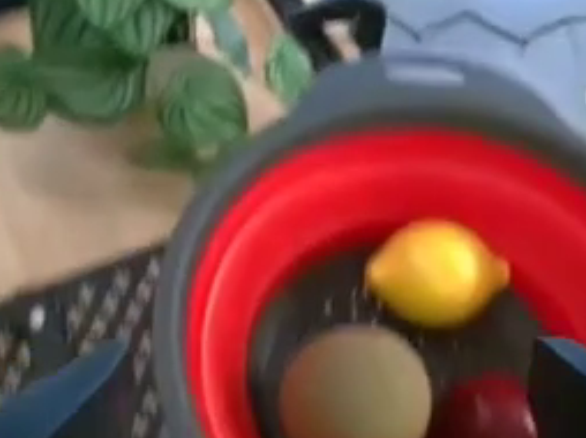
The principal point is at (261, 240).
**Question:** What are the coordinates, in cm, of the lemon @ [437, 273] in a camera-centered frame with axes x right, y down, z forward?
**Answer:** (6.5, 1.5, 30.0)

